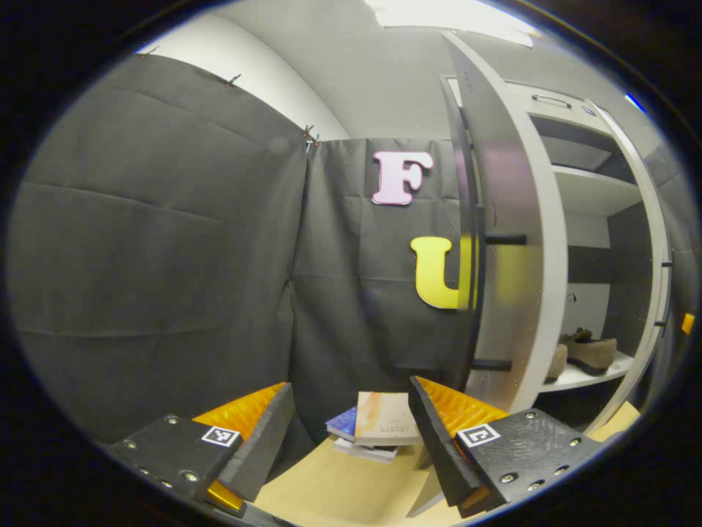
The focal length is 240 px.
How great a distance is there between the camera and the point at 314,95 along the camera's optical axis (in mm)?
1999

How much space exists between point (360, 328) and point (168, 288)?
81.5cm

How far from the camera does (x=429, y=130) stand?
8.451 feet

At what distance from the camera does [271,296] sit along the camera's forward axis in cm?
97.8

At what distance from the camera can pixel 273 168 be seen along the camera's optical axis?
1003 millimetres

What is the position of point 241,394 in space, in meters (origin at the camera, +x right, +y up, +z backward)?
(-0.456, -0.625, -0.758)

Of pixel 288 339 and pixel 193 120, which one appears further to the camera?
pixel 288 339

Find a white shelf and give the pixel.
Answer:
(580,378)

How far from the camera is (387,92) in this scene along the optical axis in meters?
1.987

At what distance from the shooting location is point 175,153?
21.43 inches

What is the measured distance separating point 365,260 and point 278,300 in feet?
1.478

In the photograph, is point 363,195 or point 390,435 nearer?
point 390,435

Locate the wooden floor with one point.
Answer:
(331, 490)

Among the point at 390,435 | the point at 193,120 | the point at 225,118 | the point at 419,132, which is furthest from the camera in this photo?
the point at 419,132

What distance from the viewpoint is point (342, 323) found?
3.457ft

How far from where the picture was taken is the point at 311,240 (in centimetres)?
113.5

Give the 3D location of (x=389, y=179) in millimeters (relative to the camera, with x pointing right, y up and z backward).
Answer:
(203, 499, -1146)

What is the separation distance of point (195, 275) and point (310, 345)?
2.151 ft

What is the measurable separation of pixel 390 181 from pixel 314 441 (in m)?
1.747
